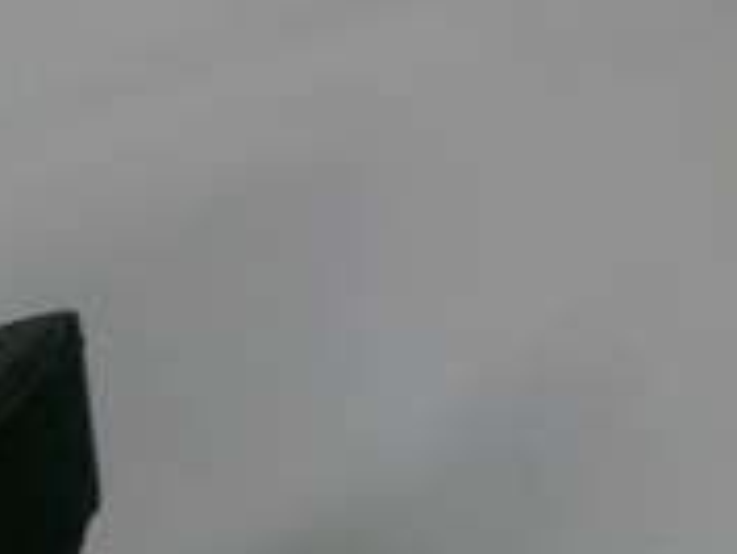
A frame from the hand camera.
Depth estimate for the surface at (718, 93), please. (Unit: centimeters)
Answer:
22.9 centimeters
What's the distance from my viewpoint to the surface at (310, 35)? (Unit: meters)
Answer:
0.229 meters
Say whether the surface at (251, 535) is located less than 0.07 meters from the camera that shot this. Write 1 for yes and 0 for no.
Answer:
0
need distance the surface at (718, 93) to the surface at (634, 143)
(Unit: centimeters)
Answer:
3.4 centimeters
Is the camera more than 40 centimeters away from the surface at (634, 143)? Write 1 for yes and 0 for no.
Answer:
0
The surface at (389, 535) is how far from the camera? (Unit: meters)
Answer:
0.147 meters
